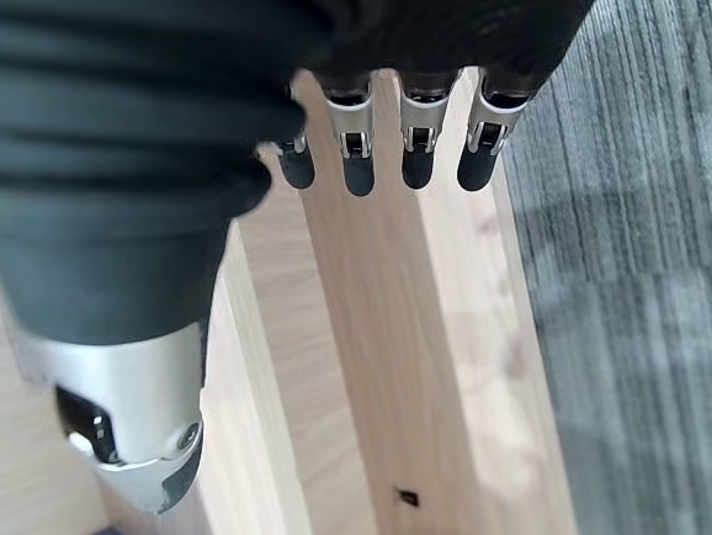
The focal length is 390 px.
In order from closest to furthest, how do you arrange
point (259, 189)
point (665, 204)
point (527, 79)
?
1. point (259, 189)
2. point (527, 79)
3. point (665, 204)

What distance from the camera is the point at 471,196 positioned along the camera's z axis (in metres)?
0.531

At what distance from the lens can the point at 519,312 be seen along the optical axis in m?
0.540

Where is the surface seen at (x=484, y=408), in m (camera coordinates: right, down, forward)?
(0.182, 0.200, 0.557)

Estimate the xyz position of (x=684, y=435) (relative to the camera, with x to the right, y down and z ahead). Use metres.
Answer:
(0.396, 0.204, 0.481)

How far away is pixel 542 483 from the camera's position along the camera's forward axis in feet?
1.721

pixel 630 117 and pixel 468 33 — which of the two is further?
pixel 630 117

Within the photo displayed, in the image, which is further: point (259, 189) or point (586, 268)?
point (586, 268)

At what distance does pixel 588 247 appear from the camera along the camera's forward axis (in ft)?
1.695

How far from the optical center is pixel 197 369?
0.069m

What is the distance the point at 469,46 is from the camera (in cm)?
7.9

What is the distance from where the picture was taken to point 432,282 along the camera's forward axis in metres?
0.577

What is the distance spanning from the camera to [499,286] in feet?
1.718

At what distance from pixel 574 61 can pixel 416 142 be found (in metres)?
0.450

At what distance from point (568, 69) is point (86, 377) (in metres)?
0.601

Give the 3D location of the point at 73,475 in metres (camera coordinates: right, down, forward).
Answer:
(-0.310, 0.228, 0.410)

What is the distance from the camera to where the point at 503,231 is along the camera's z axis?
52.6cm

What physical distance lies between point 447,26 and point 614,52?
537 millimetres

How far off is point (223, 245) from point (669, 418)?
24.22 inches

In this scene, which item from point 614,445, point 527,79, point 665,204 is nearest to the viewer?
point 527,79

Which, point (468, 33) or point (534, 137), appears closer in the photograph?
point (468, 33)

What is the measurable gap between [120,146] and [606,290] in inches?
22.90
